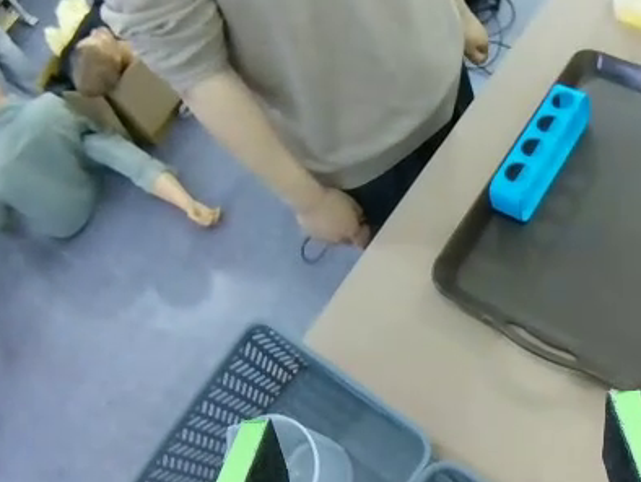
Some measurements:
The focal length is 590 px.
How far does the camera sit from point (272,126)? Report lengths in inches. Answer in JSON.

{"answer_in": 28.9}

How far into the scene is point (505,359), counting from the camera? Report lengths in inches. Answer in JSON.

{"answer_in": 23.2}

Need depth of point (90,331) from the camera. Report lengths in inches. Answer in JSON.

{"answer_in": 81.9}

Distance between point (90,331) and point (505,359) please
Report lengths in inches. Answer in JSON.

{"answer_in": 72.3}

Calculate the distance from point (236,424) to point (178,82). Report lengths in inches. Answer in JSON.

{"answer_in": 15.1}

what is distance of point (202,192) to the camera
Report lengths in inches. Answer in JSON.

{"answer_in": 85.7}

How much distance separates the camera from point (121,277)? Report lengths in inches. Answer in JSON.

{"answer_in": 84.3}

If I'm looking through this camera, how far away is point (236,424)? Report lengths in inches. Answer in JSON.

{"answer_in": 24.4}

